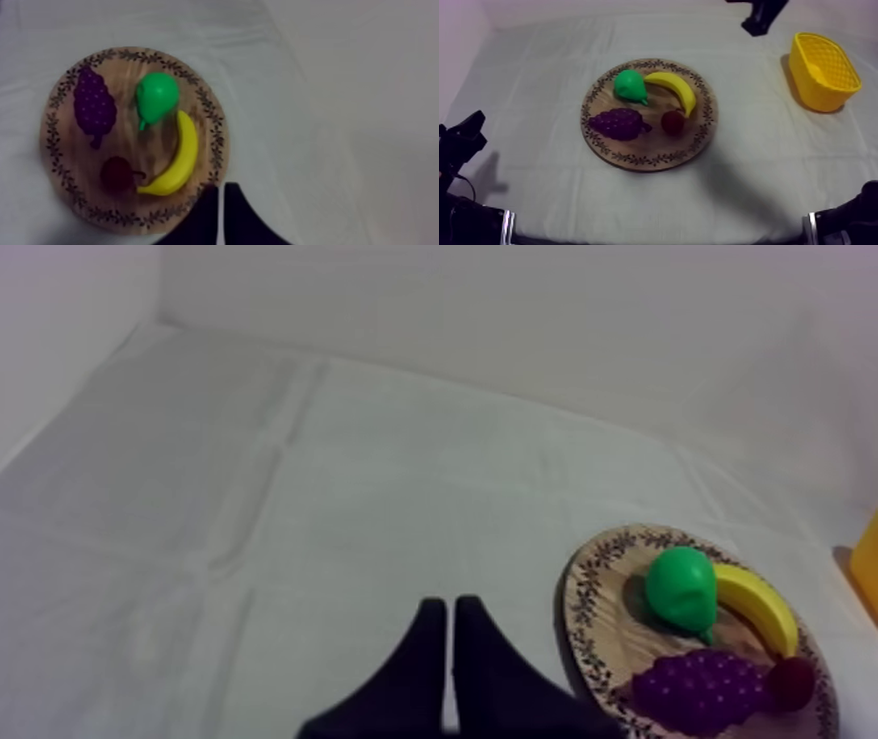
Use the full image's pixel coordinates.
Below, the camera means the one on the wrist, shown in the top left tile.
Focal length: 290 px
The distance between the lens and the small red fruit at [116, 173] is 0.362 meters.
The distance between the lens and the yellow banana at [179, 158] is 0.415 meters.
The distance between the lens and the green pear at [155, 95] is 0.411 meters.
The distance between the lens and the surface at [297, 132] is 0.558 meters.
The distance between the lens and the surface at [131, 10] is 0.492 meters.
The distance between the lens and the surface at [312, 171] is 0.545 meters.
The surface at [118, 84] appears at a camera distance of 0.444 meters.
